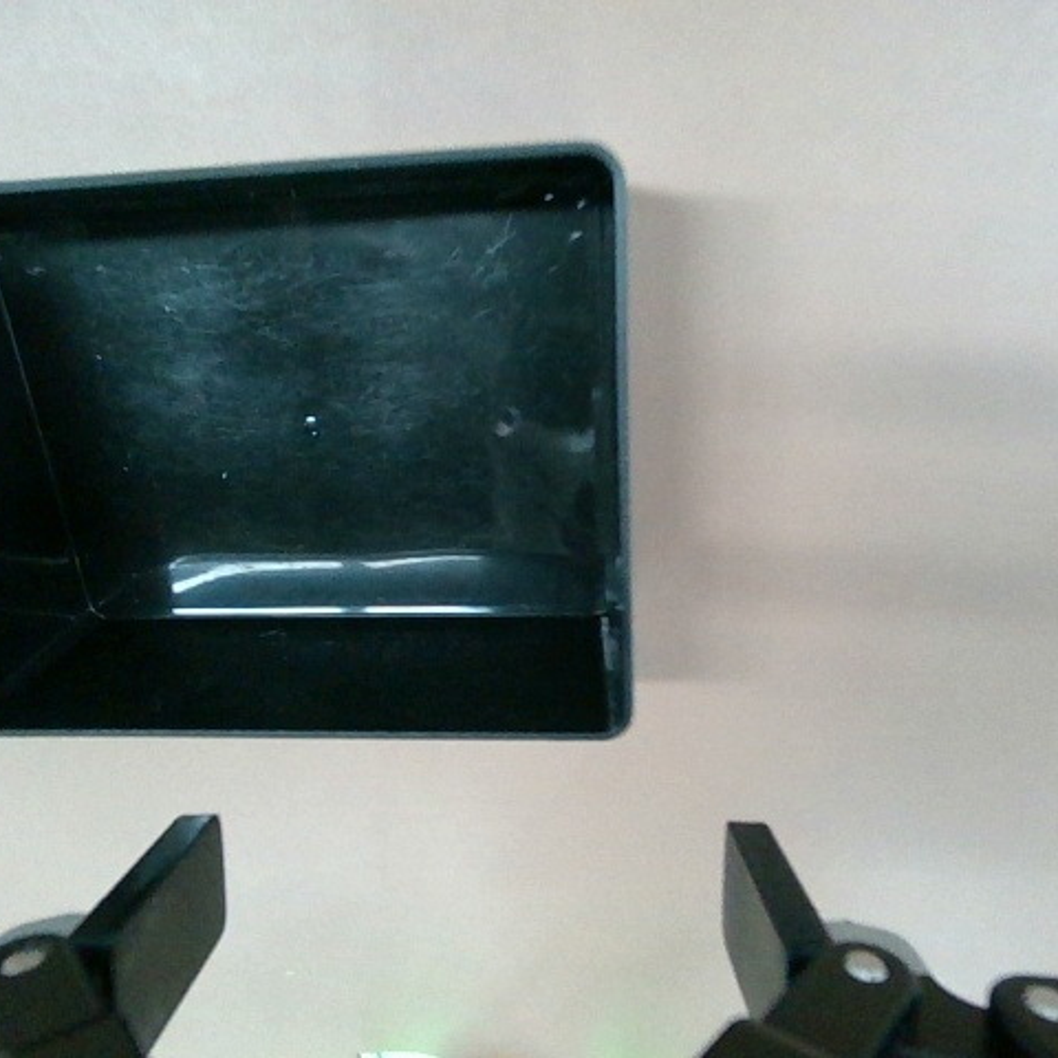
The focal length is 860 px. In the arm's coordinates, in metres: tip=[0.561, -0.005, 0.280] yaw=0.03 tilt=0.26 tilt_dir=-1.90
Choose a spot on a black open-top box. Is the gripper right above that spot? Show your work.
Black open-top box: at (236, 450)
Where the gripper would land: (563, 458)
Offset right in the picture ≈ -0.168 m
Offset up in the picture ≈ 0.000 m
Picture right, in the arm's axes = (cos(yaw), sin(yaw)) = (cos(0.03), sin(0.03)) = (1.000, 0.030)
Picture up, in the arm's axes = (-sin(yaw), cos(yaw)) = (-0.030, 1.000)
Move = offset right · picture right + offset up · picture up = -0.168 · (1.000, 0.030) + 0.000 · (-0.030, 1.000) = (-0.168, -0.005) m
New position = tip + move = (0.561, -0.005) + (-0.168, -0.005) = (0.393, -0.010) m
Distance to move = √((-0.168)² + (-0.005)²) = 0.168 m
Lined up (within 0.02 m)? 0.168 ≥ 0.02, so no
